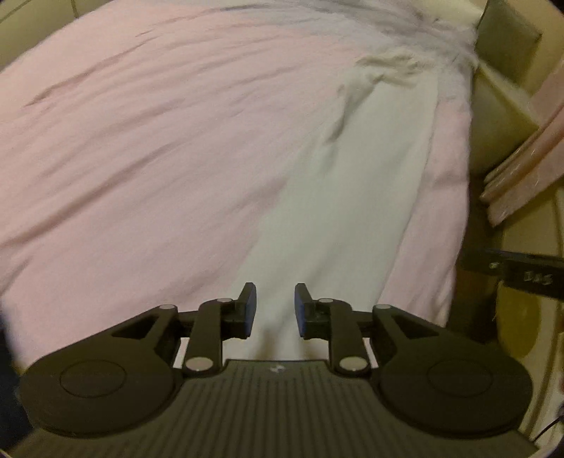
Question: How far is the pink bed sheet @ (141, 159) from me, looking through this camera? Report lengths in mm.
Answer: 316 mm.

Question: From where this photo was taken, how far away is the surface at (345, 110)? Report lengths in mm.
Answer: 385 mm.

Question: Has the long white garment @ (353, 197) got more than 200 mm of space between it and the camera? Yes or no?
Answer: Yes.

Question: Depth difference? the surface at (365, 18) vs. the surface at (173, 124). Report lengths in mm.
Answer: 260 mm.

